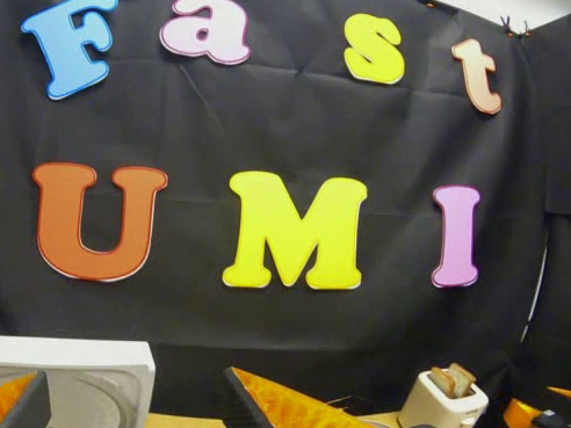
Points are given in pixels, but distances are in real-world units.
dist the point at (412, 370) to the point at (398, 219)	17.4 in
the point at (380, 353) distance from the point at (302, 84)	29.9 in
the point at (442, 91) depth estimate	37.0 in
